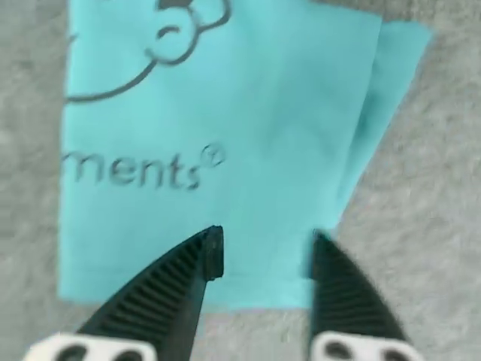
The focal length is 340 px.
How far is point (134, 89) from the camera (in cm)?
17.2
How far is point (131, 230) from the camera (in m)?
0.187
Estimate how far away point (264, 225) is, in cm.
19.9
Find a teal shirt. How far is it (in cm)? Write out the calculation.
Location: (210, 134)
Edges: (62, 146), (369, 160)
Size in pixels = √((369 − 62)² + (160 − 146)²) = 307 px
Physical size ≈ 16.9 cm
Depth = focal length × physical size / size in pixels = 340 × 16.9 / 307 = 18.7 cm
